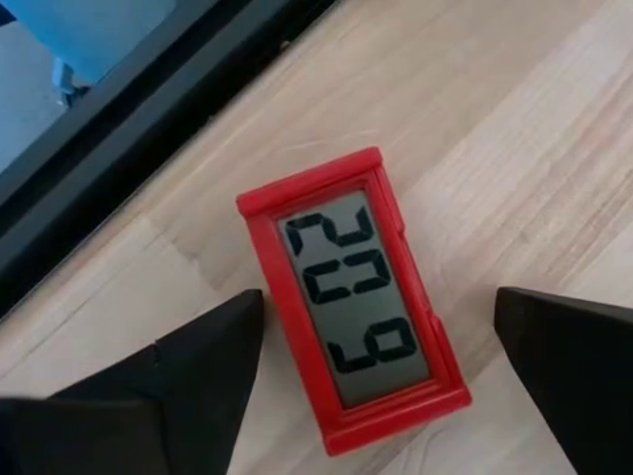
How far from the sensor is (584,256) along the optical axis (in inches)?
4.06

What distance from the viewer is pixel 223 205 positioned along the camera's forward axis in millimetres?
111

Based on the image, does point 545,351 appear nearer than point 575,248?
Yes

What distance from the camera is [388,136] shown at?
0.11m

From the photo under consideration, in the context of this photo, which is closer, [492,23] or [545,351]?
[545,351]

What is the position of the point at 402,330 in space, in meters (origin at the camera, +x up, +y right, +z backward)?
(-0.020, 0.019, -0.092)

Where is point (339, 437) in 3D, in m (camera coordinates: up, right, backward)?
(-0.042, 0.005, -0.089)

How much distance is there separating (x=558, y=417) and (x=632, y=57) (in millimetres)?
92

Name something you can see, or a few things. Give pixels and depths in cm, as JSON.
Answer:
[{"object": "red clock", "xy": [354, 297], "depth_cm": 9.3}]

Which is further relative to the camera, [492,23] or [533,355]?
[492,23]

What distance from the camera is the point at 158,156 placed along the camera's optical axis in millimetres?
113

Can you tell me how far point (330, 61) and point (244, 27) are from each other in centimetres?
2.3

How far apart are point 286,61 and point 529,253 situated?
0.08 meters

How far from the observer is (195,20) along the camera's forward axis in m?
0.11

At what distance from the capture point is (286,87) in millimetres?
111

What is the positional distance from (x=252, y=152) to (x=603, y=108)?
91mm

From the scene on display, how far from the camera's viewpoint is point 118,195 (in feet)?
0.37

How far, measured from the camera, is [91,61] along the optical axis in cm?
11.5
